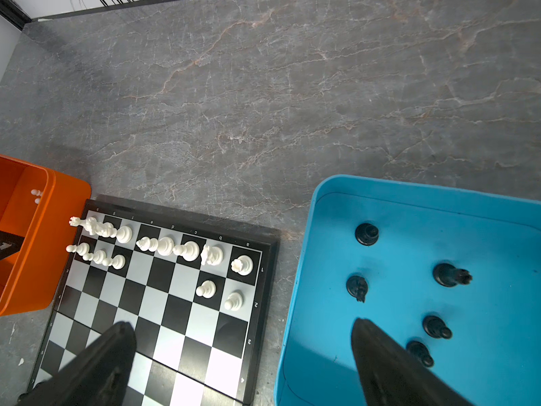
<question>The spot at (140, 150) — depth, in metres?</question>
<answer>roughly 0.311 m</answer>
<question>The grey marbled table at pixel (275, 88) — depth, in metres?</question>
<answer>roughly 0.288 m</answer>
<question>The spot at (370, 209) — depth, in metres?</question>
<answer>roughly 0.234 m</answer>
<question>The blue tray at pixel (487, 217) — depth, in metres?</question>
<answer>roughly 0.214 m</answer>
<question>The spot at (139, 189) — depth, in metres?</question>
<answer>roughly 0.297 m</answer>
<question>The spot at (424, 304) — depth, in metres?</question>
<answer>roughly 0.211 m</answer>
